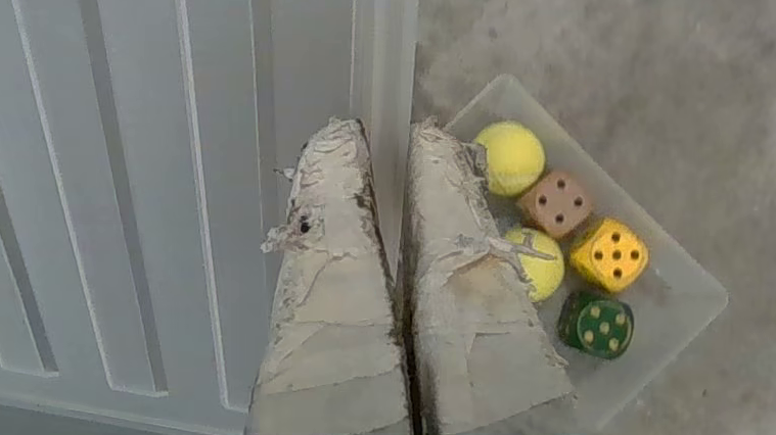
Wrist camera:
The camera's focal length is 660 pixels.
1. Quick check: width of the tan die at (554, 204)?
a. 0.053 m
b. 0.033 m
a. 0.053 m
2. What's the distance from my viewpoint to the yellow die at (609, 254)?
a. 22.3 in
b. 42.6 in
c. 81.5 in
a. 22.3 in
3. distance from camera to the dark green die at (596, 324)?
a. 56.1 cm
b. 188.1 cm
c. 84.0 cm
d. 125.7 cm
a. 56.1 cm
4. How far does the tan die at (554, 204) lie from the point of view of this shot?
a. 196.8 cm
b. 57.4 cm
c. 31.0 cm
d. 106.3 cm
b. 57.4 cm
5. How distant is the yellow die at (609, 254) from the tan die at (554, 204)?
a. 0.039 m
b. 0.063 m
b. 0.063 m
